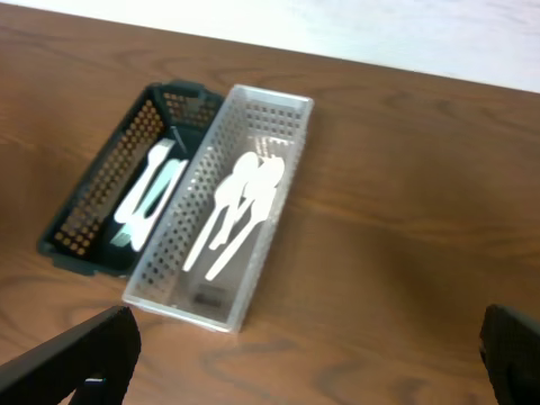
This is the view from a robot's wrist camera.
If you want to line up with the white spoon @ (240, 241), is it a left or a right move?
Left
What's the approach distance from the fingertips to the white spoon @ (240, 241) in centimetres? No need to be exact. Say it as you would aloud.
Thirty-seven centimetres
